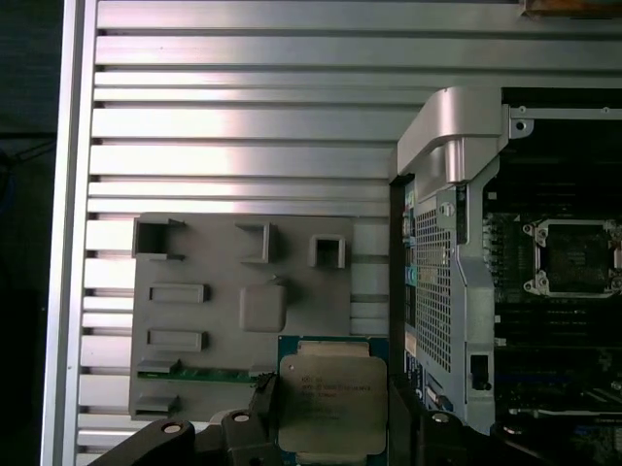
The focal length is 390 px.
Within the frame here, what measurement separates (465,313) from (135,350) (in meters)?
0.319

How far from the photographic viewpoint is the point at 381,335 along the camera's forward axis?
1.276 ft

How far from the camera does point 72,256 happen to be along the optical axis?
0.400m

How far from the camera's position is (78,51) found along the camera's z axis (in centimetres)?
41.3

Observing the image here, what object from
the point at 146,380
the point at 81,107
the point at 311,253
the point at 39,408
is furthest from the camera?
the point at 39,408

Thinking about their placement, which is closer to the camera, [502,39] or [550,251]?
[550,251]

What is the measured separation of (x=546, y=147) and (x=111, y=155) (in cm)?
41.8

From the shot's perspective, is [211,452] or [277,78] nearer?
[211,452]

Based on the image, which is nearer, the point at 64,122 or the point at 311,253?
the point at 311,253

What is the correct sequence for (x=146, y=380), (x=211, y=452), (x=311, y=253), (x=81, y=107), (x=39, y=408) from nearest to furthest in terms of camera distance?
(x=211, y=452)
(x=311, y=253)
(x=146, y=380)
(x=81, y=107)
(x=39, y=408)

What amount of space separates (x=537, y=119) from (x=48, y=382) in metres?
0.490

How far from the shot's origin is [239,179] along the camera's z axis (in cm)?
40.1

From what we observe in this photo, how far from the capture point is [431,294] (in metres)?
0.293

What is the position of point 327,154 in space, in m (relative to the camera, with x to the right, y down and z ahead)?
(0.019, -0.085, 0.400)

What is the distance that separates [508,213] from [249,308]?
272 millimetres

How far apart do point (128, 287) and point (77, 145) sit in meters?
0.163

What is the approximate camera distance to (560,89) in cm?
22.6

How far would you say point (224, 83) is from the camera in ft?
1.334

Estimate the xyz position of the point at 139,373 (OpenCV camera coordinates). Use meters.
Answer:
(-0.160, 0.129, 0.362)

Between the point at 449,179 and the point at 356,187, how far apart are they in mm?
166

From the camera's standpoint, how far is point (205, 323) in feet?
1.266

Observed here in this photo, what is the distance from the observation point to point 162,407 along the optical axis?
360 millimetres

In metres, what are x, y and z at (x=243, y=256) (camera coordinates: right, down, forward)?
(-0.066, 0.020, 0.389)
